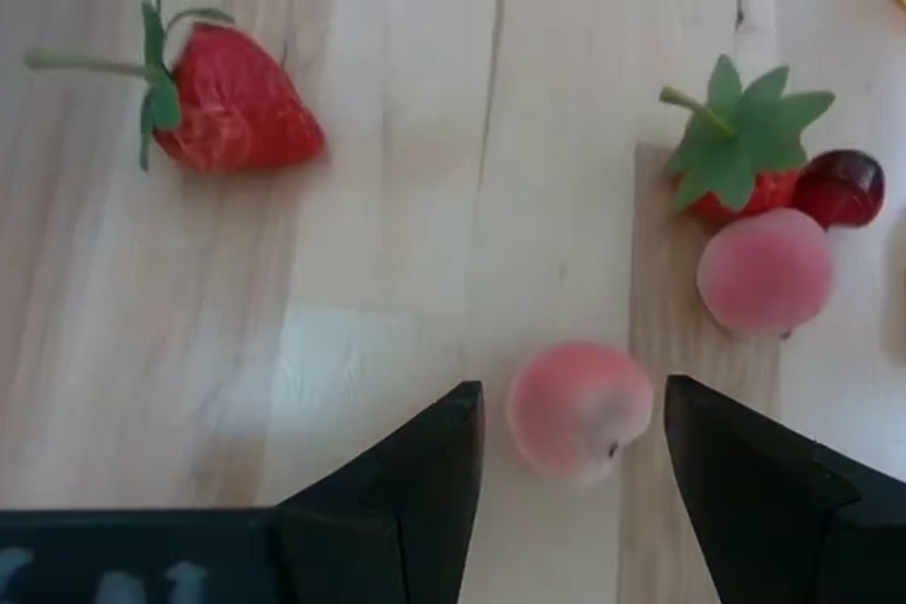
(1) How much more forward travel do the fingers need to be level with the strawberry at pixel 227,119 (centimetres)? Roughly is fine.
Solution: 2 centimetres from the fingertips.
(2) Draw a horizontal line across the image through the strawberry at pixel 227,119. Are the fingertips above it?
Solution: No.
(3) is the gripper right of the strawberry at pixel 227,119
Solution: Yes.
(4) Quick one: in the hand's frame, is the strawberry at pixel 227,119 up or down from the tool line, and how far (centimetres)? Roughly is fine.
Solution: The gripper should go 5 centimetres up.
